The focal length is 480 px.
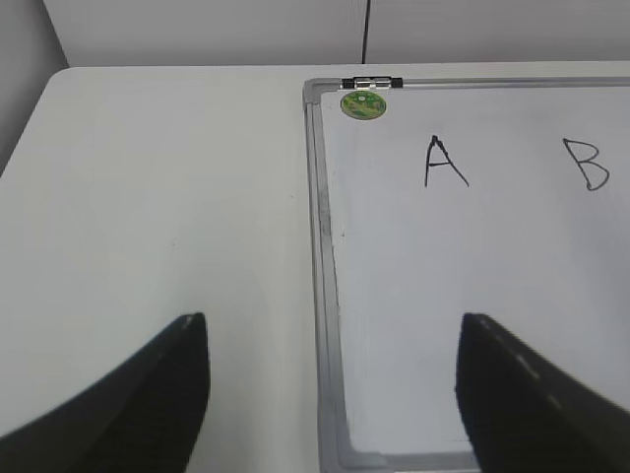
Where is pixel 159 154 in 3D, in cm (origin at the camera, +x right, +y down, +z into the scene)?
(-16.5, -7.1, 51.8)

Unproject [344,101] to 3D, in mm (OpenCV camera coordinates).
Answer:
(35, -143, 581)

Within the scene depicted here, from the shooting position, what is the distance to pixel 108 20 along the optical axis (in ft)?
2.086

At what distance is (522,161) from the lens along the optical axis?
524 millimetres

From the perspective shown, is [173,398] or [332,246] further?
[332,246]

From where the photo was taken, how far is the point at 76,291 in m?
0.410

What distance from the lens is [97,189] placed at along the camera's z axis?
48.3 cm

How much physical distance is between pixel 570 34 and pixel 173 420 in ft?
2.481

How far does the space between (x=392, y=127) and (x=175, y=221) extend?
262mm

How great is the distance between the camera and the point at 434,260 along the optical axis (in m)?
0.438

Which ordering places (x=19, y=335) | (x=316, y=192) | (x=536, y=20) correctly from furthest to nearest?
1. (x=536, y=20)
2. (x=316, y=192)
3. (x=19, y=335)

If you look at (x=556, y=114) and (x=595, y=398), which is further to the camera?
(x=556, y=114)

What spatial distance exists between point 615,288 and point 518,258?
0.272 feet

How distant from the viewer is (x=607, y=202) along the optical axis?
49.0 centimetres

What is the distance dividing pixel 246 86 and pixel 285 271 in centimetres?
27.6

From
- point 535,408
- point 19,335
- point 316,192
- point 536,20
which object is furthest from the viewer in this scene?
point 536,20

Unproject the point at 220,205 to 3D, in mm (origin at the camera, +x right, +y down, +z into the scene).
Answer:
(-93, -15, 476)

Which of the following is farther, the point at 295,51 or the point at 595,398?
the point at 295,51

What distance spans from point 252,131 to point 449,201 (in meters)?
0.229

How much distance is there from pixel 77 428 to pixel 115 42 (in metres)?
0.685

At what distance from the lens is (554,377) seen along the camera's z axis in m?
0.087

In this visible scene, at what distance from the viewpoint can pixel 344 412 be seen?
1.154 ft

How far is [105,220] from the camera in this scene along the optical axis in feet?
1.508
